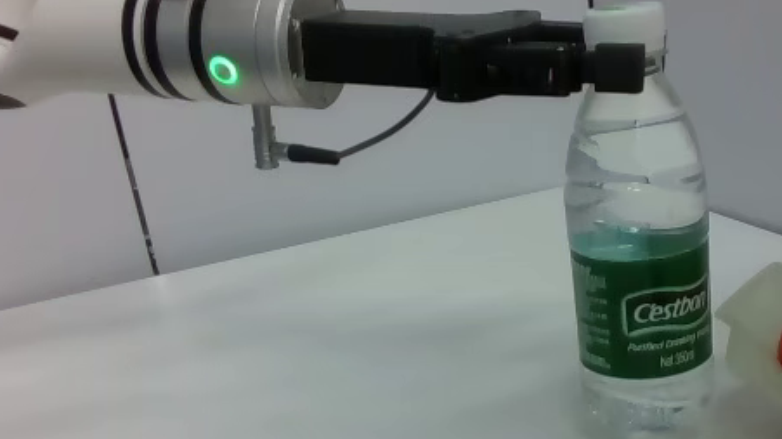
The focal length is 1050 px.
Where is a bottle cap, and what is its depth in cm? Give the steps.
Pixel: (638, 21)
Endpoints: (585, 28), (664, 28)
Size in pixels = 664 - 585 = 79 px
Actual size ≈ 3.2 cm
Distance = focal length × actual size / size in pixels = 1050 × 3.2 / 79 = 42.5 cm
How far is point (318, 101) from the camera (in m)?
0.48
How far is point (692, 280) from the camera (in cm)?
44.3
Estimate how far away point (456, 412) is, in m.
0.55
